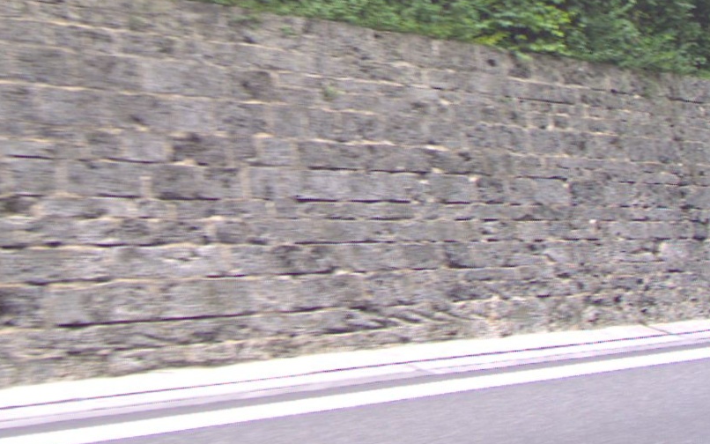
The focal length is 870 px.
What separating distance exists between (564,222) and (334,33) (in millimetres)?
3499

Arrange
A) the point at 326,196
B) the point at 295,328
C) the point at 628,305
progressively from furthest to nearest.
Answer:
1. the point at 628,305
2. the point at 326,196
3. the point at 295,328

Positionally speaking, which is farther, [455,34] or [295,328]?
[455,34]

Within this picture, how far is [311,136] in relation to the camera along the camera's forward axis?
812 centimetres

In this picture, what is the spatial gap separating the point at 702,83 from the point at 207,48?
785 centimetres

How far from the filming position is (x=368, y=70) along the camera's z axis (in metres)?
8.82

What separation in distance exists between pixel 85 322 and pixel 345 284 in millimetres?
2545

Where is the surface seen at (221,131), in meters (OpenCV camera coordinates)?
(-1.17, -0.75, 7.49)

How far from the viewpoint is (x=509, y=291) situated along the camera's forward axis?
30.8 feet

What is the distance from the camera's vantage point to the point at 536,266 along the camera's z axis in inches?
385

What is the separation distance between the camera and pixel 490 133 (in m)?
9.77

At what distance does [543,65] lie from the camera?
10.6 m

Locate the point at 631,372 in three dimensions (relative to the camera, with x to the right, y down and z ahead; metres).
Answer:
(2.30, 1.22, 7.92)

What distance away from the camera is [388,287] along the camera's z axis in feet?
27.4

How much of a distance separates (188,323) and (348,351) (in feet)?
5.19

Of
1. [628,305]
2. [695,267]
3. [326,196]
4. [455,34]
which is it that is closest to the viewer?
[326,196]

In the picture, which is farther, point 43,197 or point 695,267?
point 695,267

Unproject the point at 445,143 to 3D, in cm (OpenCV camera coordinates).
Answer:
(90, -79, 925)

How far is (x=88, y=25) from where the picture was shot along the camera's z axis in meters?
6.90

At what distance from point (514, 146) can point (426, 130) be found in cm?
133

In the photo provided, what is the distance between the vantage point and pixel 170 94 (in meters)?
7.29

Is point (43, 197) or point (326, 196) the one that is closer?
point (43, 197)

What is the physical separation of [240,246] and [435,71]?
320cm
